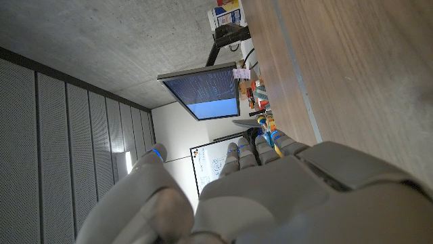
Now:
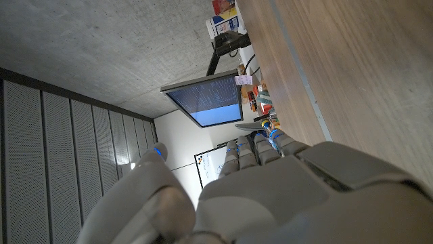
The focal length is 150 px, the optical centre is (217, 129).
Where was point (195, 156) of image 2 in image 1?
[191, 149]
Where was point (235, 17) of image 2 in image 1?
[238, 10]
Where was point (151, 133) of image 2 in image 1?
[147, 124]
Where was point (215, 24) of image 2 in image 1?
[217, 15]
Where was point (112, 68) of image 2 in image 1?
[110, 54]
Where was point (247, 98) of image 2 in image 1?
[246, 94]
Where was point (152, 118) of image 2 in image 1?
[150, 108]
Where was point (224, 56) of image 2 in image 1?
[224, 49]
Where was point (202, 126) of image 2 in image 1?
[199, 119]
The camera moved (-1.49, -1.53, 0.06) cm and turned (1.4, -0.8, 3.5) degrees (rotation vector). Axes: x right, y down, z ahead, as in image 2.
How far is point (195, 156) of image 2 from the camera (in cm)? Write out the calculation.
Same point in image 1: (191, 149)
Lens distortion: small
Corrected for the turn = (191, 149) rotated by (-1.4, 0.8, -3.5) degrees = (194, 154)
Disparity in y = 154 − 156 = -2 px, too small to triangulate
Estimated depth ≈ 213.5 cm
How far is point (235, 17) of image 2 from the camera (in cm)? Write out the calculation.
Same point in image 1: (238, 10)
Lens distortion: small, but non-square pixels can throw off triangulation
Estimated depth ≈ 91.9 cm
